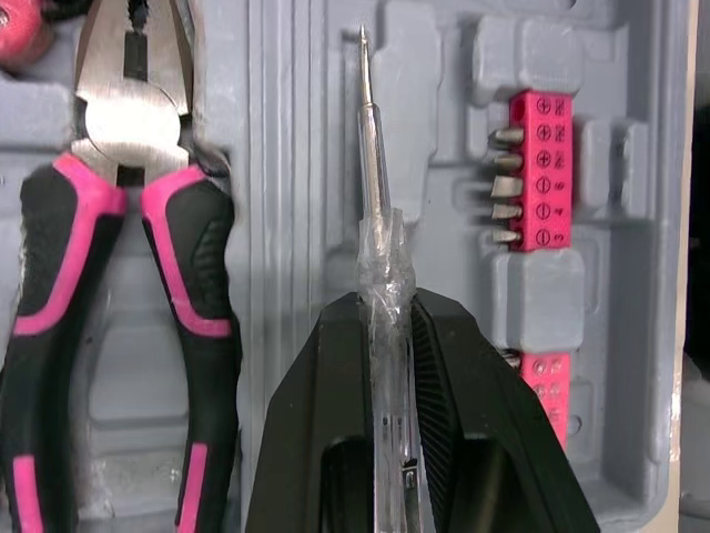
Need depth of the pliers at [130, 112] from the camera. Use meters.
0.12 meters
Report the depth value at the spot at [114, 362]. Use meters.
0.13 meters
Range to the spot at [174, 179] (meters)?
0.12 meters
